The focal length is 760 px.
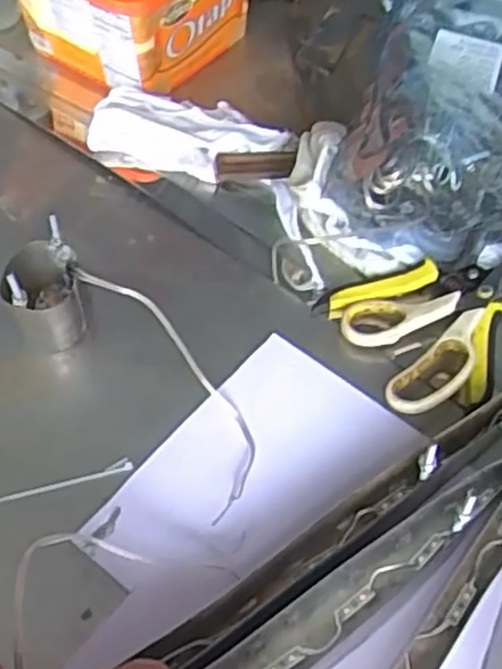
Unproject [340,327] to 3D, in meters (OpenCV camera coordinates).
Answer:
(0.067, -0.006, 0.564)

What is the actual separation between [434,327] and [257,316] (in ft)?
0.424

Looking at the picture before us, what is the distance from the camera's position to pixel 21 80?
766 mm

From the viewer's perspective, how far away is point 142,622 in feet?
1.466

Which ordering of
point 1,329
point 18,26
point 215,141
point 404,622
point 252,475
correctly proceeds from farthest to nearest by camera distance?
point 18,26 > point 215,141 > point 1,329 > point 252,475 > point 404,622

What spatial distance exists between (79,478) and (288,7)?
56.0 centimetres

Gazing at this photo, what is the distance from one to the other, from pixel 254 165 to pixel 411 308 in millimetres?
196

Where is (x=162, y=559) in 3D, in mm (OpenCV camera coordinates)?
(-54, 136, 466)

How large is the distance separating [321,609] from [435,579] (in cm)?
6.9

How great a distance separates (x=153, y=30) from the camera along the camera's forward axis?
2.123 feet

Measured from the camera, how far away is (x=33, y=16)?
726 mm

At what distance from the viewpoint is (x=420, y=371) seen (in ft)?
1.714

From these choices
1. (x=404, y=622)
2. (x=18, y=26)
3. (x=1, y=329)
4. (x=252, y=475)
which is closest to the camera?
(x=404, y=622)

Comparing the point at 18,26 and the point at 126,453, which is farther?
the point at 18,26

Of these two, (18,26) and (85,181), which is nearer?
(85,181)

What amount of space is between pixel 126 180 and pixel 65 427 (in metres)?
0.248

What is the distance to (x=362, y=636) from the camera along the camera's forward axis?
0.434 meters

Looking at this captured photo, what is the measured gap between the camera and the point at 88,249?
614 millimetres

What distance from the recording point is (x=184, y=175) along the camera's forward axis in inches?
25.75

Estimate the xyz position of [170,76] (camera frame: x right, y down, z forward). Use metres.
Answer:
(-0.076, -0.242, 0.707)

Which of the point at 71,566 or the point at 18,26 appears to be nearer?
the point at 71,566

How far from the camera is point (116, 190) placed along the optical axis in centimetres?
65.6

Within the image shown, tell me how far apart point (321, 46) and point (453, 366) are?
0.389m
